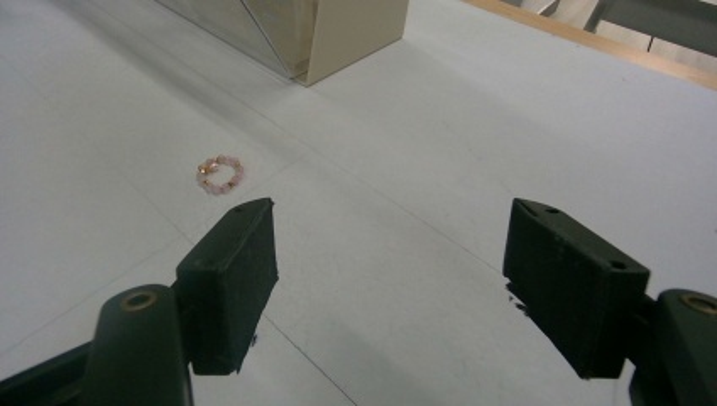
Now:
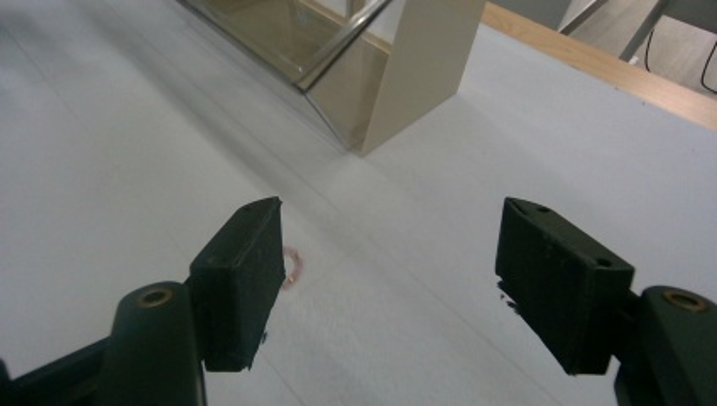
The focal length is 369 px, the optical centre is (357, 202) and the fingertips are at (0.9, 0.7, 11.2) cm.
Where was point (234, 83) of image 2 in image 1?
[178, 32]
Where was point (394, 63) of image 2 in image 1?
out of view
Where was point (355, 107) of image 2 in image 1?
[297, 45]
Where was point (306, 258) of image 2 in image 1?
[248, 166]
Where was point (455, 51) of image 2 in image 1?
out of view
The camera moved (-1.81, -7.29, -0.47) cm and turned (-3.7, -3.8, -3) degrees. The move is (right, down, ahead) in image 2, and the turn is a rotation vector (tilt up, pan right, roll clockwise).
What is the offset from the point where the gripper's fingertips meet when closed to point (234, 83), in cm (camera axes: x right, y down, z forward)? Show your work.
Same point in image 1: (178, 32)
Lens distortion: small
With the camera's turn undone = (178, 32) rotated by (3.7, 3.8, 3) degrees = (212, -1)
Parallax in y = -1 − 83 = -84 px
Pixels from centre = -1 − 202 = -203 px
Depth = (focal length × move down − pixels from centre × move ahead) / parallax = (369 × (-7.29) − (-203) × (-0.47)) / (-84) = (-2690.01 − 95.41) / (-84) = -2785.42 / (-84) = 33.2 cm
Right of the camera ≈ -11.2 cm
Down from the camera ≈ -10.8 cm
From the fingertips = (right, down, depth) − fingertips = (-11.2, -10.8, 33.2) − (0.9, 0.7, 11.2) = (-12.1, -11.5, 22.0) cm
Between the fingers? no
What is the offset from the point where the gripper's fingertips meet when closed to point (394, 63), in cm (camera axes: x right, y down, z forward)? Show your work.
Same point in image 1: out of view, so can't triangulate
Estimated depth ≈ 23.6 cm
Right of the camera = (x − centre x) × depth / focal length = (394 − 357) × 23.6 / 369 = 2.4 cm
Down from the camera = (y − centre y) × depth / focal length = (63 − 202) × 23.6 / 369 = -8.9 cm
From the fingertips = (right, down, depth) − fingertips = (2.4, -8.9, 23.6) − (0.9, 0.7, 11.2) = (1.5, -9.6, 12.4) cm
Between the fingers? no
